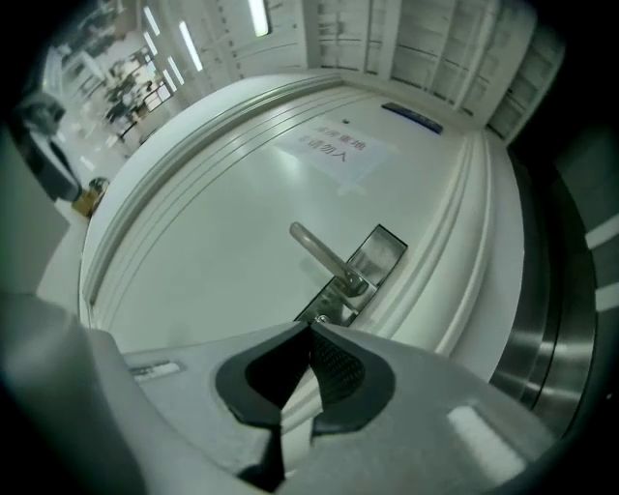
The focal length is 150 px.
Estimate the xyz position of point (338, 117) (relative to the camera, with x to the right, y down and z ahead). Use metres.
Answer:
(0.110, -0.489, 0.444)

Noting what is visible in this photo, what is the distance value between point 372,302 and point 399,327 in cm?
5.4

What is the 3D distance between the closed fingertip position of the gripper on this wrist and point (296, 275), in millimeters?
138

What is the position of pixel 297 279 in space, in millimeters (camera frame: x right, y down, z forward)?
(-21, 58, 241)

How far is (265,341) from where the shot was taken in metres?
0.072

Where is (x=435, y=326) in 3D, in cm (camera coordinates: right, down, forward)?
(16.9, 10.9, 14.5)

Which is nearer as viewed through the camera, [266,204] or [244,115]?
[266,204]

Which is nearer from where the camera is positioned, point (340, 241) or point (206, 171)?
point (340, 241)

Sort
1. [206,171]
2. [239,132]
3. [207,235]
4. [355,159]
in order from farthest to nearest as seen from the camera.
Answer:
[239,132], [206,171], [355,159], [207,235]

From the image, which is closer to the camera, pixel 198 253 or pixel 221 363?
pixel 221 363

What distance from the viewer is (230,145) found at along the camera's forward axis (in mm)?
446

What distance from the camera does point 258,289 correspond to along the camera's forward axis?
242 mm

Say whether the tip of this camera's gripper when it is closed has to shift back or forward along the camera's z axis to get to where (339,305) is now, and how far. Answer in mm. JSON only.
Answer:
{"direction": "forward", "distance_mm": 103}

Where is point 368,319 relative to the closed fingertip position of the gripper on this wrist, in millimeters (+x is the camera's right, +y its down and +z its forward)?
(93, 57, 88)

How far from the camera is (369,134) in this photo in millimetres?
381

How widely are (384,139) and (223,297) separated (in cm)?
59.5

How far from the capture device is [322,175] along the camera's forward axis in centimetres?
32.4

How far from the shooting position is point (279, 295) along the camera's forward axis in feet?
0.768

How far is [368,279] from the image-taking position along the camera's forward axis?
221 mm

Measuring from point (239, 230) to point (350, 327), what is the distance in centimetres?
27.8

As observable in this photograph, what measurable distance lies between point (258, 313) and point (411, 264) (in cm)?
26.9

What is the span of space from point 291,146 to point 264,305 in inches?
16.96

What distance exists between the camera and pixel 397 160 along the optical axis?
0.327 m

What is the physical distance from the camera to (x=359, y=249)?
24.4 centimetres

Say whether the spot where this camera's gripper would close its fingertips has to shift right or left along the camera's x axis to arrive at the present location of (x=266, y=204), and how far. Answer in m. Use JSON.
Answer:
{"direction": "left", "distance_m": 0.090}

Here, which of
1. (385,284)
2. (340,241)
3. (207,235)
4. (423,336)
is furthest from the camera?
(207,235)

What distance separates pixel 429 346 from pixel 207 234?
459 millimetres
